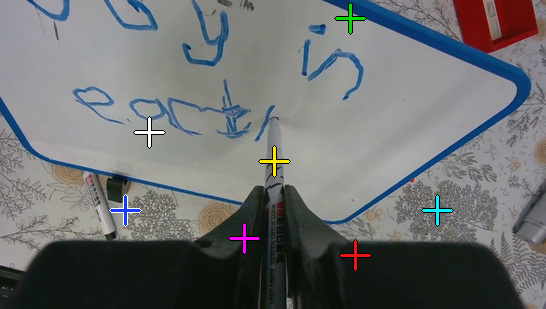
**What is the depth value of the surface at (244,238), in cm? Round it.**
Estimated at 8 centimeters.

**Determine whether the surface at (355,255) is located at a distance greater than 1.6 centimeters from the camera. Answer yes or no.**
Yes.

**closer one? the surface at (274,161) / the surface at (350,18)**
That would be the surface at (350,18).

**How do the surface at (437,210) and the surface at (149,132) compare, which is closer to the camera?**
The surface at (149,132) is nearer.

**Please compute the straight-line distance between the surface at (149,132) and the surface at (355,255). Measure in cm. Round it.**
It comes to 20 centimeters.

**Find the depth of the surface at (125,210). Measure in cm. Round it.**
Its depth is about 28 centimeters.

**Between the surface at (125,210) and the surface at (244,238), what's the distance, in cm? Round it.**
roughly 24 centimeters

